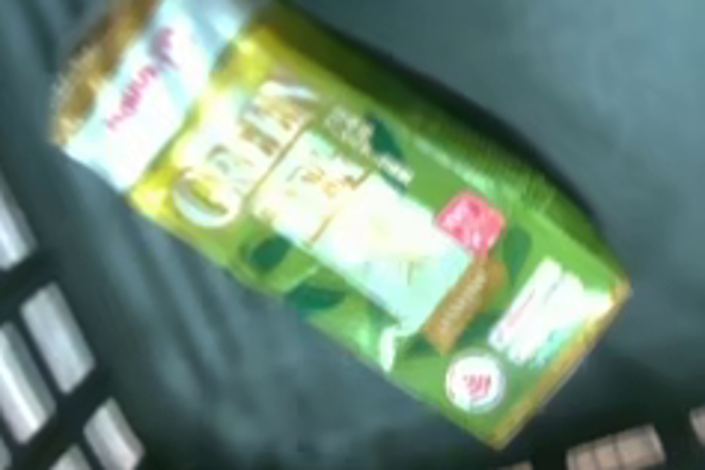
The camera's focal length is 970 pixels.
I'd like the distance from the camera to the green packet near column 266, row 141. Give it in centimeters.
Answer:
22.2 cm or so.
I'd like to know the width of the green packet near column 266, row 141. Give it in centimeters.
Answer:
Just about 6.1 cm.
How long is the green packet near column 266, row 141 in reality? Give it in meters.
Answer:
I'd guess 0.137 m.
